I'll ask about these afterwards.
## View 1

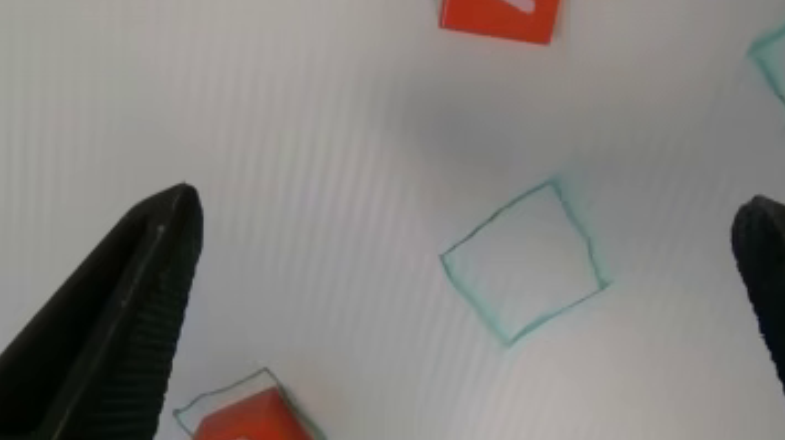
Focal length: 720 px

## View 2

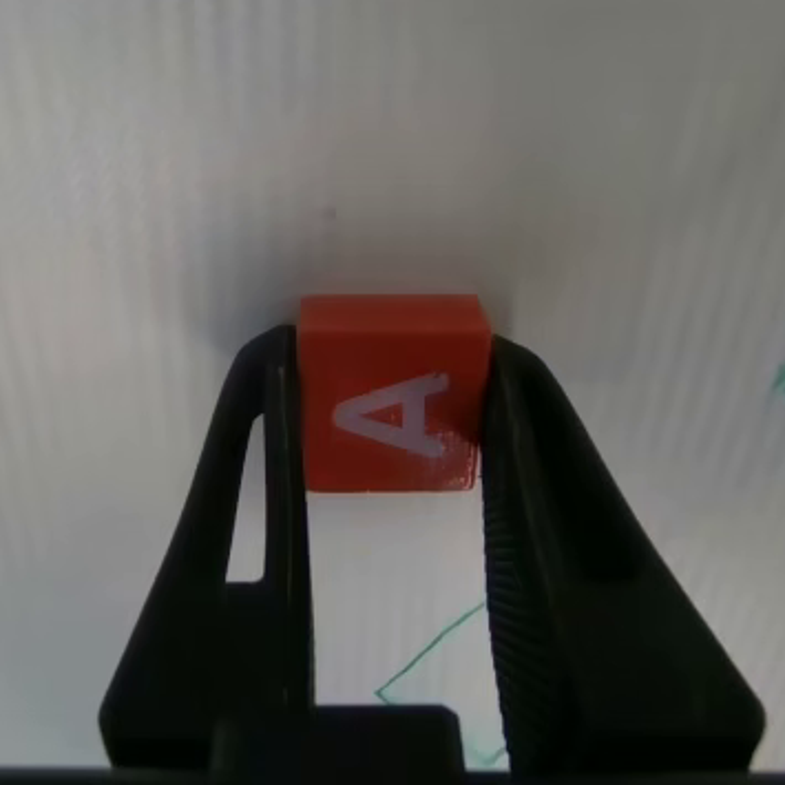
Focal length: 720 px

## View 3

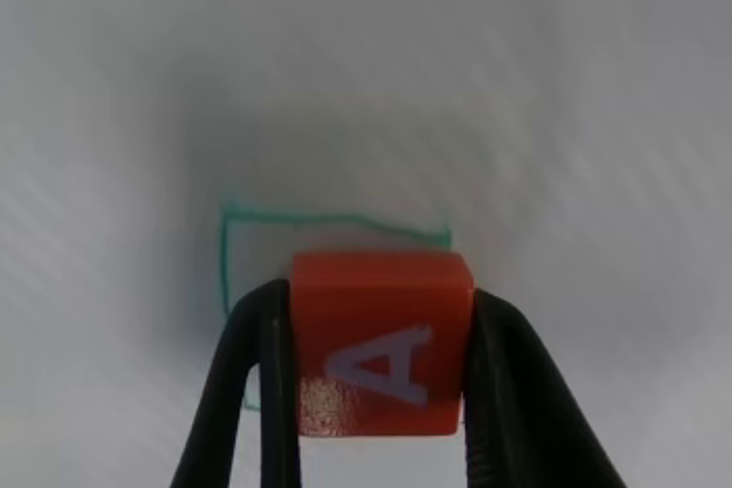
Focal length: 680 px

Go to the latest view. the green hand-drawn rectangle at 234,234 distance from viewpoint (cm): 12
